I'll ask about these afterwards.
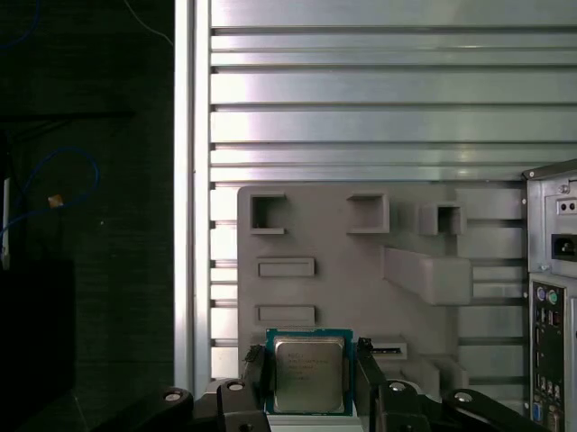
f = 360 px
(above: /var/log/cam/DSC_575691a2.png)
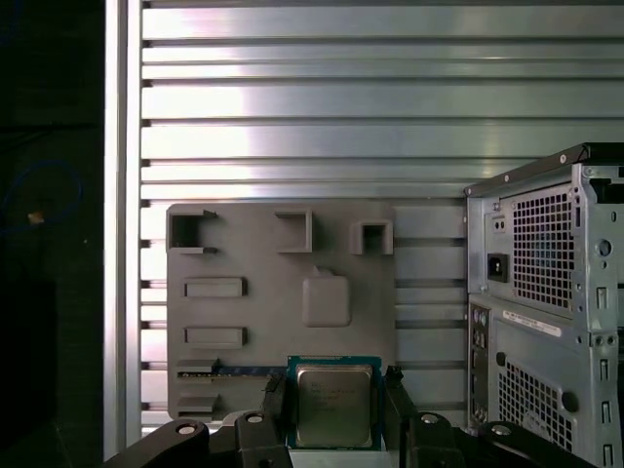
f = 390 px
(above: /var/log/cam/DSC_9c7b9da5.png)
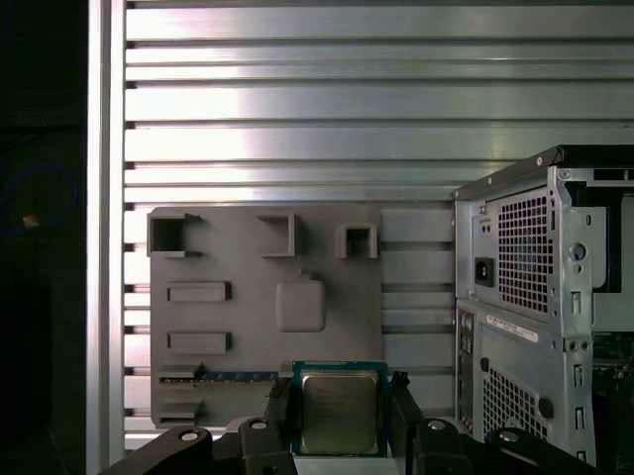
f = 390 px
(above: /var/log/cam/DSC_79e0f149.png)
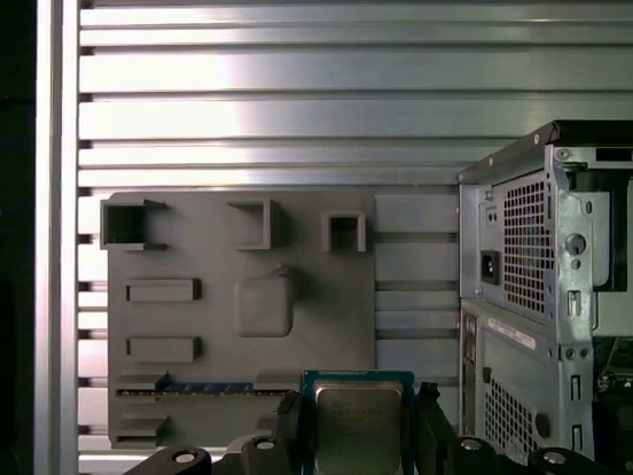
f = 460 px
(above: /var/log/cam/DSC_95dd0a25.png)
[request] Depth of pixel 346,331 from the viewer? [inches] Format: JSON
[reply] {"value_in": 14.6}
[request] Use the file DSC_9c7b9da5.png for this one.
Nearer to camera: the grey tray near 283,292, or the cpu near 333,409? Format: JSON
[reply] {"value": "cpu"}
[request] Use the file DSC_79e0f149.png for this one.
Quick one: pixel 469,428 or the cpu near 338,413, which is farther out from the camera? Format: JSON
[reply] {"value": "pixel 469,428"}
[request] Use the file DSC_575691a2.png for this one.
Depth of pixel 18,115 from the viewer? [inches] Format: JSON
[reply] {"value_in": 48.2}
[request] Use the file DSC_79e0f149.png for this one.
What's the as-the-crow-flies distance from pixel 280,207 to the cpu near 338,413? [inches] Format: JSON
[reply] {"value_in": 9.9}
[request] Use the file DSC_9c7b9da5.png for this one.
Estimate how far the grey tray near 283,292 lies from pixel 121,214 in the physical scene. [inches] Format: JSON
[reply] {"value_in": 7.1}
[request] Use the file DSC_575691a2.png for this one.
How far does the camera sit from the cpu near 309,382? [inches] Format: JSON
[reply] {"value_in": 5.9}
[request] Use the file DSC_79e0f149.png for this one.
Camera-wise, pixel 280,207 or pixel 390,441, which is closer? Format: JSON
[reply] {"value": "pixel 390,441"}
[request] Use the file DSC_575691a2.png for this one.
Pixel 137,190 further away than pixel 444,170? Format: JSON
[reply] {"value": true}
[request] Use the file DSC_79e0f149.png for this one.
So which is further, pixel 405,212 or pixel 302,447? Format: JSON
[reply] {"value": "pixel 405,212"}
